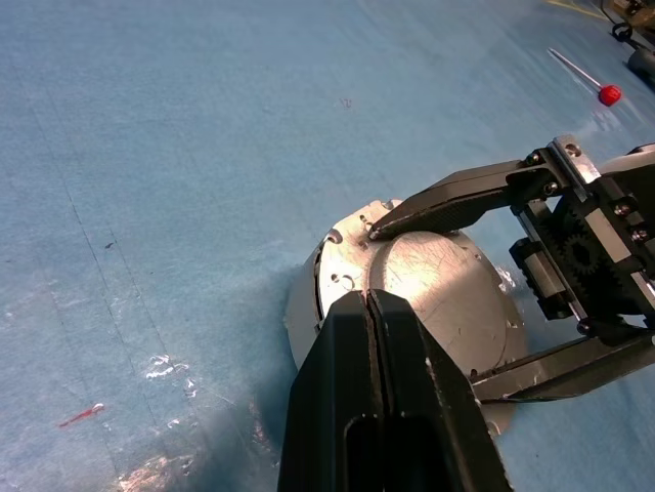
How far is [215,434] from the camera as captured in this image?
13.7 cm

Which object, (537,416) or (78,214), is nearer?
(78,214)

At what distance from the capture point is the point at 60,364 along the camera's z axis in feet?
0.416

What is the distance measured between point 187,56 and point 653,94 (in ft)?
2.532

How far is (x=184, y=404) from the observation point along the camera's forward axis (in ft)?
0.451

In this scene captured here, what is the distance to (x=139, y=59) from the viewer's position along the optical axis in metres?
0.208

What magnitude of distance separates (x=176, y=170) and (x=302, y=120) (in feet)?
0.288

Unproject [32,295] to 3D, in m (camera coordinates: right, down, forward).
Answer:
(-0.098, 0.016, 0.133)

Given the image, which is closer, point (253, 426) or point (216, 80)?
point (253, 426)

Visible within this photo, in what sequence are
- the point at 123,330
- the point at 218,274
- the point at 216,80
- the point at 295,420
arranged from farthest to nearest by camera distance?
the point at 216,80, the point at 218,274, the point at 123,330, the point at 295,420

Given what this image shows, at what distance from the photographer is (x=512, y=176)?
16.1 centimetres

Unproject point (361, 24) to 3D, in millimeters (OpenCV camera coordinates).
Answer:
(30, -193, 345)

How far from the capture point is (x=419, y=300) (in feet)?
0.448

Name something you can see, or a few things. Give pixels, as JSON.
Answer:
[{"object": "motor housing", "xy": [300, 318]}]

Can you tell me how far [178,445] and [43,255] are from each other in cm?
8.1

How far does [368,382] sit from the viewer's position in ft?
0.218

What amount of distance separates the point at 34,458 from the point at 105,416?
0.064ft

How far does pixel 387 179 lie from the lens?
0.811 ft
